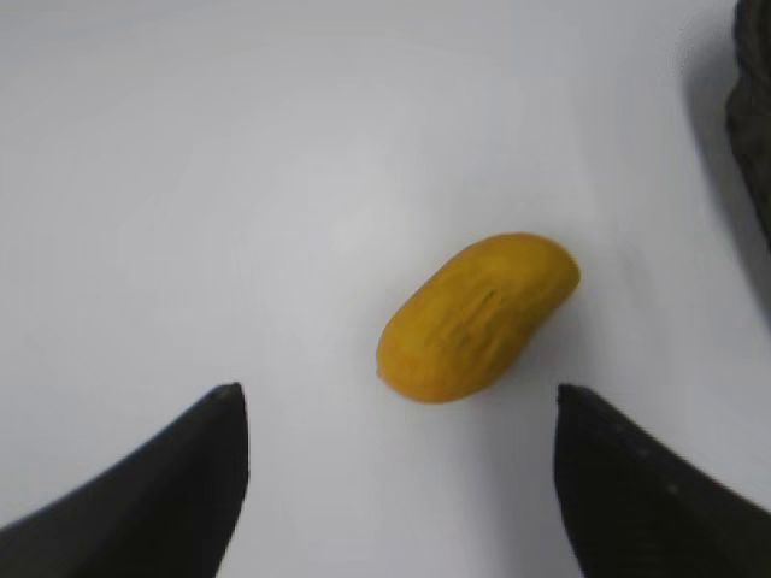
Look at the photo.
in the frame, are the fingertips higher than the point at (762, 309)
No.
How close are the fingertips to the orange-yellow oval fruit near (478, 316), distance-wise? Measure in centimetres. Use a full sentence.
The orange-yellow oval fruit near (478, 316) sits 16.8 centimetres from the gripper's fingertips.
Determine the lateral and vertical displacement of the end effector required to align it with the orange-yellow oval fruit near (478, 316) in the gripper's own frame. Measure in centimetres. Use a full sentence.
The alignment correction needed for the orange-yellow oval fruit near (478, 316) in the gripper's own frame is 4.0 centimetres to the right and 4.6 centimetres down.
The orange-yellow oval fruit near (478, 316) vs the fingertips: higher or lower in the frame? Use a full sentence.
In the frame, the orange-yellow oval fruit near (478, 316) appears higher than the fingertips.
